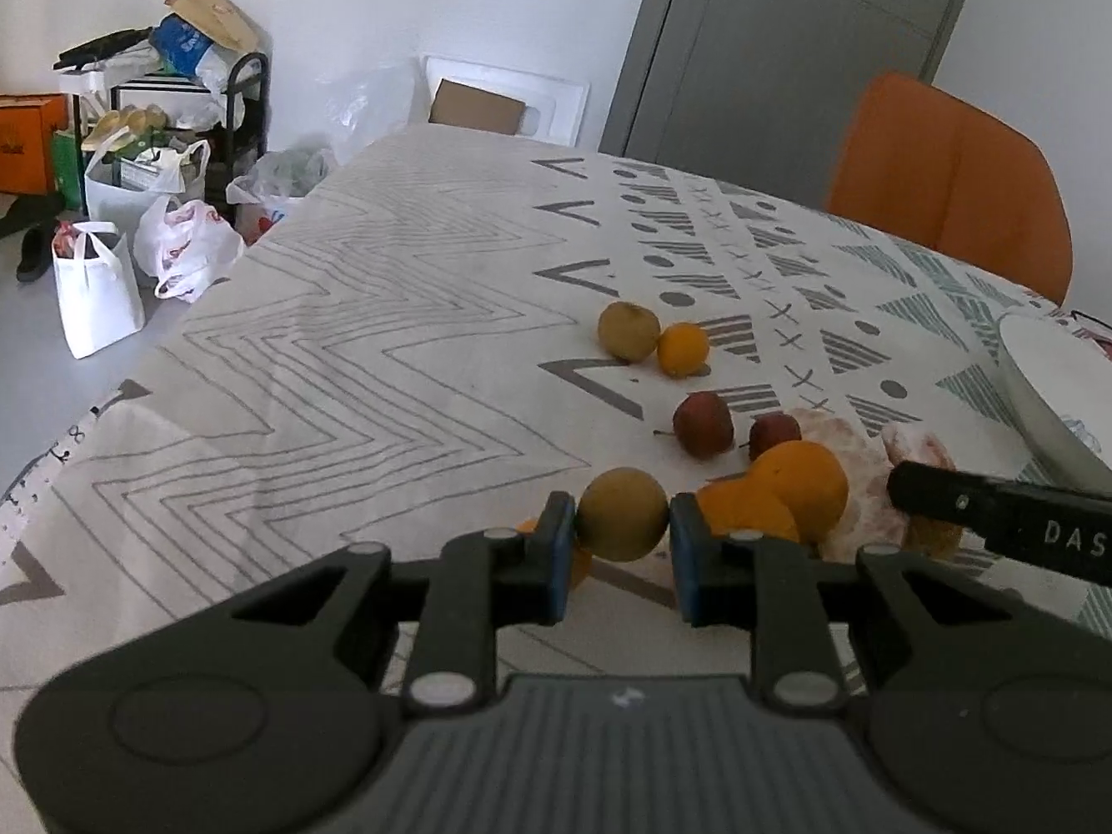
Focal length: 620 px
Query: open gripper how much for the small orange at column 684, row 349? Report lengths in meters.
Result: Around 0.024 m, I'd say.
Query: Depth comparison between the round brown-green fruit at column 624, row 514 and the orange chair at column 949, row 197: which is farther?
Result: Farther: the orange chair
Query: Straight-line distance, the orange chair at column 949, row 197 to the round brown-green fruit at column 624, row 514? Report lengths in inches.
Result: About 34.8 in apart.
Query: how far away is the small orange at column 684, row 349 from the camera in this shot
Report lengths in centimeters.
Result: 27.9 cm.
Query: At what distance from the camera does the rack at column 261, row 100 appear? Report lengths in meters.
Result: Close to 1.455 m.
